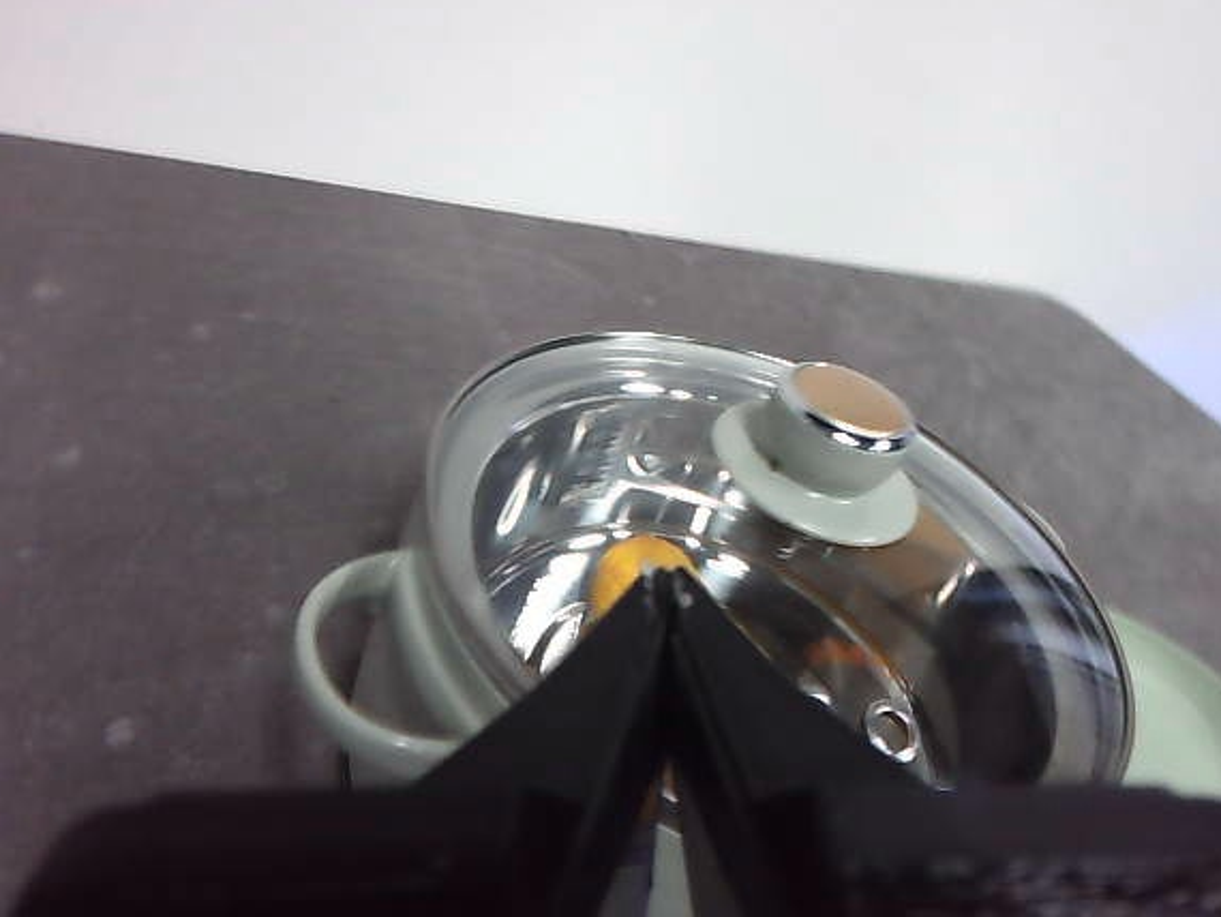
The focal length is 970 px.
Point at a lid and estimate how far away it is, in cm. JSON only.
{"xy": [913, 600], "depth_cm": 39.3}
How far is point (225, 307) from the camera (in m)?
0.581
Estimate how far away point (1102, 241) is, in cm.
105.8
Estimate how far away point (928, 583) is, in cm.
39.0
